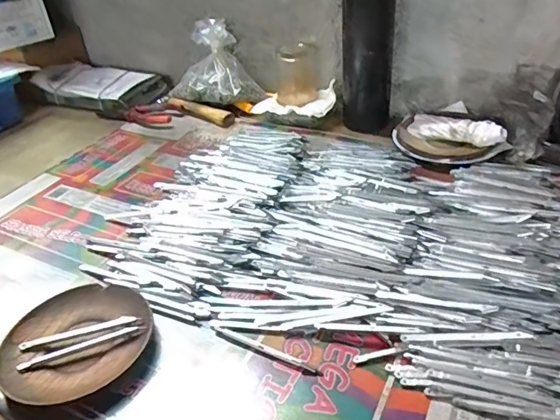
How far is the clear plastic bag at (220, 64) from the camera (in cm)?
72.2
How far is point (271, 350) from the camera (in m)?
0.360
